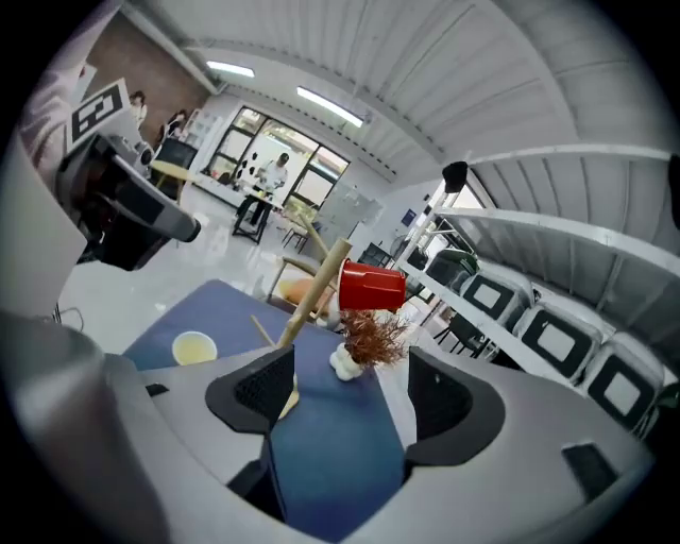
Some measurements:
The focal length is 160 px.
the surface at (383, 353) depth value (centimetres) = 34
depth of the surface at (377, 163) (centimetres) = 352
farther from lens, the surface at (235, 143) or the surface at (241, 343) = surface at (235, 143)
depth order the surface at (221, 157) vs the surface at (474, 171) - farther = surface at (221, 157)
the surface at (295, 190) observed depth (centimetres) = 379
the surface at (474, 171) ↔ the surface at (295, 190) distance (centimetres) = 395
